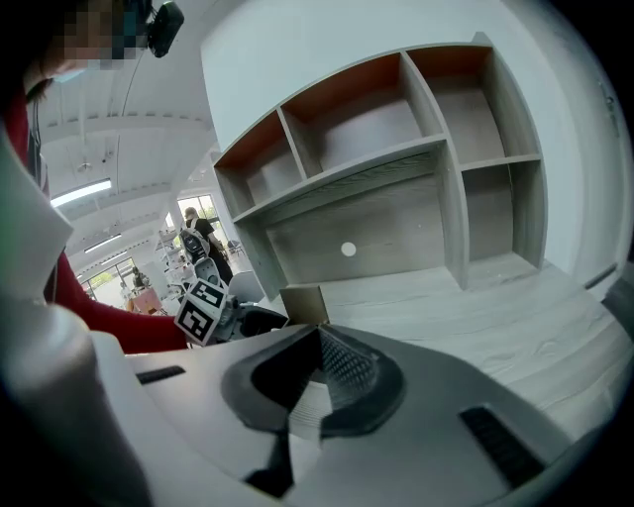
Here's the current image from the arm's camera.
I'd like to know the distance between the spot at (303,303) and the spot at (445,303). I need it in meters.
0.31
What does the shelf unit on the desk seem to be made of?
Wood or wood-look board
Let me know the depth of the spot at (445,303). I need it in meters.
0.26
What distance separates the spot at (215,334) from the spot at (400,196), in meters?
0.51
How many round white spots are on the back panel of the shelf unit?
One
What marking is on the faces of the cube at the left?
Black and white square marker patterns
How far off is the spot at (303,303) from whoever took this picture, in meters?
0.24
